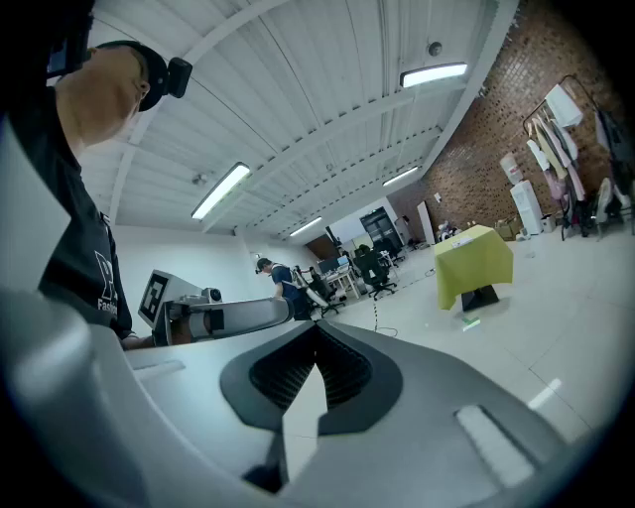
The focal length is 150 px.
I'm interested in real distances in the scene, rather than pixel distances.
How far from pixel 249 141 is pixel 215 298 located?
2187mm

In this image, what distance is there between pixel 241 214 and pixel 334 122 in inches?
105.14

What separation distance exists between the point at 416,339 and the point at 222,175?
328.7 centimetres

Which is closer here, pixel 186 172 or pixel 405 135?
pixel 186 172

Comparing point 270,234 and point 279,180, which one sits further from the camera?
point 270,234

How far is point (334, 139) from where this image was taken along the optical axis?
2217 millimetres

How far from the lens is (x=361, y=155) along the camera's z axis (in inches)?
115.59

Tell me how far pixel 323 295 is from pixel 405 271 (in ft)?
7.822

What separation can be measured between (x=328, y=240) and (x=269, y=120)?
452.6 centimetres

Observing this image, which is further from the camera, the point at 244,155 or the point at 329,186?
the point at 329,186

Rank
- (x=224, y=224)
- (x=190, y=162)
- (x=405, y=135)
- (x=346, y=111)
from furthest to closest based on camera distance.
(x=224, y=224)
(x=405, y=135)
(x=346, y=111)
(x=190, y=162)

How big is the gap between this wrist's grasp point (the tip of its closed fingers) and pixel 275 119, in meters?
2.187

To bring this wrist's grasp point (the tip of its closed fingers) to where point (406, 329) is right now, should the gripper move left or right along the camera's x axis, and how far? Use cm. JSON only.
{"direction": "right", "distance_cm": 105.4}

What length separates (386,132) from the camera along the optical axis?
240.2 cm

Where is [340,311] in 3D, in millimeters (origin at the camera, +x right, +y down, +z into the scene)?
(512, 1490, 3310)

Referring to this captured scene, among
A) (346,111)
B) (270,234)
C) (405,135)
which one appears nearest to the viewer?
(346,111)

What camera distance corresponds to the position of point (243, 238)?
3502 millimetres

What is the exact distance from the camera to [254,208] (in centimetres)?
324.4

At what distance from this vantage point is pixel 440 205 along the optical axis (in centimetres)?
426.6

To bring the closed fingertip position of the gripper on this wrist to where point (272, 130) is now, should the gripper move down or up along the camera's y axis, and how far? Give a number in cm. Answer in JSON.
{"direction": "up", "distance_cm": 156.6}

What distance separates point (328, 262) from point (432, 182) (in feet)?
14.349

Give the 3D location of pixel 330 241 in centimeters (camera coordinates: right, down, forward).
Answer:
(46.1, -20.5, 568.1)

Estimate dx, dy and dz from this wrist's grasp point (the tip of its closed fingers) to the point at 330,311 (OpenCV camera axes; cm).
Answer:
(30.9, 154.6, 345.7)

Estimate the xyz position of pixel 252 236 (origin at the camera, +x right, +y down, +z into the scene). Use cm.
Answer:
(-179.4, -27.9, 387.0)

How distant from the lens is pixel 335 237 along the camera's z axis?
18.779 feet

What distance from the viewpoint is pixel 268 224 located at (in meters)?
3.948

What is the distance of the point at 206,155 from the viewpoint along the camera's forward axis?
1471 millimetres
